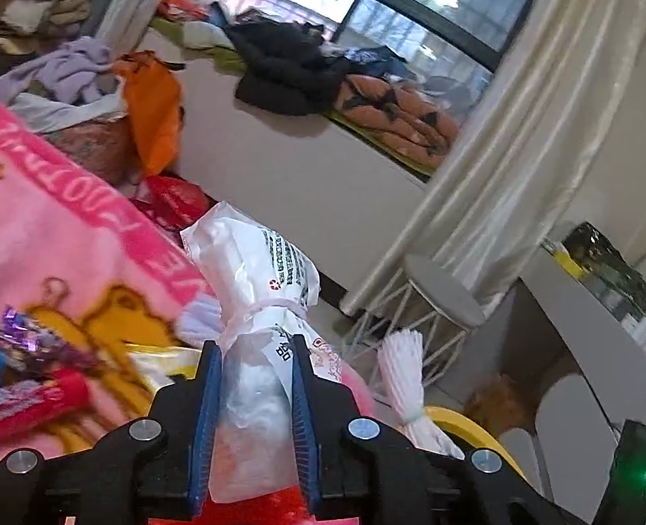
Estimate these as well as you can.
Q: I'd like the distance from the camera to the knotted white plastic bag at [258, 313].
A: Approximately 12.6 cm.
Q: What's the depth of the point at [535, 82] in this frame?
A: Maybe 116.2 cm.
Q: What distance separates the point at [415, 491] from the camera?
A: Somewhere near 6.2 cm.
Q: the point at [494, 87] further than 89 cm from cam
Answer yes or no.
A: yes
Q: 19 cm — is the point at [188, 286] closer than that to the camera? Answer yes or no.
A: no
